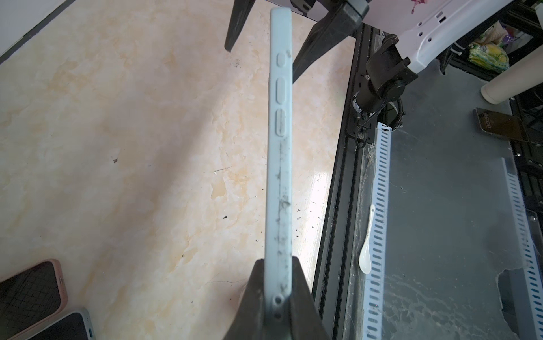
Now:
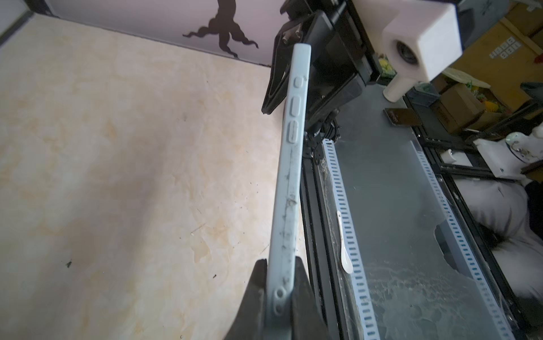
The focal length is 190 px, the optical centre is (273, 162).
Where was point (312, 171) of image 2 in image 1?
[354, 153]
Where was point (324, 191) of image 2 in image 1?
[362, 179]
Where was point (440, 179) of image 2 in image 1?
[533, 218]
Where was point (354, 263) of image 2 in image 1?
[374, 266]
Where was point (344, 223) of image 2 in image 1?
[376, 221]
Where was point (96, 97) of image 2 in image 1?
[166, 28]
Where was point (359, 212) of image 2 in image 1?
[399, 215]
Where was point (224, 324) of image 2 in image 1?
[221, 262]
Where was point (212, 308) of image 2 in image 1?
[214, 244]
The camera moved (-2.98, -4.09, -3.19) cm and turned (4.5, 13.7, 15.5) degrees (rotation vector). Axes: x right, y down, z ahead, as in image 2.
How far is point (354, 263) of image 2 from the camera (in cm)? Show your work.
Same point in image 1: (374, 266)
Lens distortion: small, but non-square pixels can throw off triangulation
Depth: about 42.6 cm
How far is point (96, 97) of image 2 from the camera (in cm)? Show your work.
Same point in image 1: (166, 28)
Lens distortion: small, but non-square pixels can throw off triangulation
Depth: about 44.1 cm
